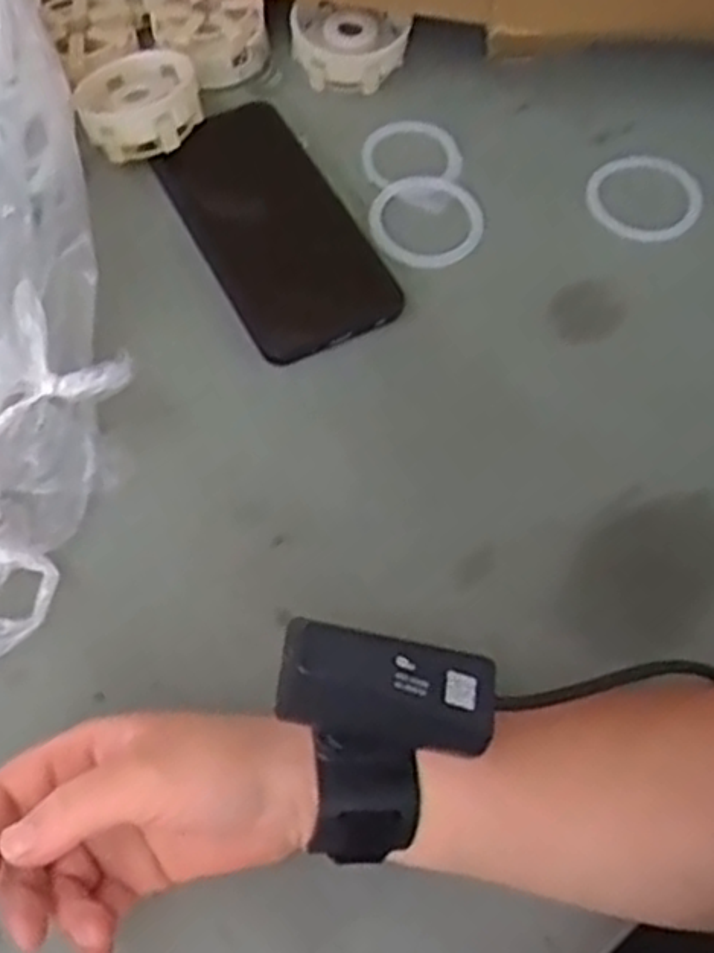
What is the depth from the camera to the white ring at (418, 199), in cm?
55.7
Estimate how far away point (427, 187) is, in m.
0.530
